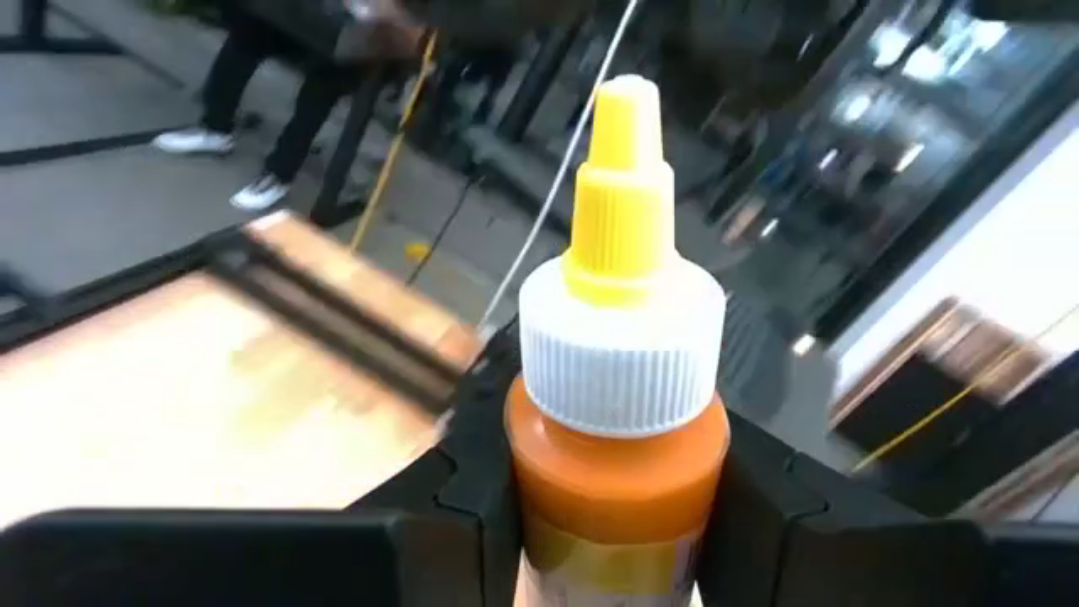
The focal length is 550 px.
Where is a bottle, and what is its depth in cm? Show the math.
Position in the image: (616, 415)
Edges: (521, 341), (719, 341)
Size in the image = 719 − 521 = 198 px
Physical size ≈ 2.7 cm
Depth = focal length × physical size ÷ size in the image = 550 × 2.7 ÷ 198 = 7.5 cm
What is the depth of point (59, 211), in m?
1.676
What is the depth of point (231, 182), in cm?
225.9
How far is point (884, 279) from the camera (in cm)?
308.5
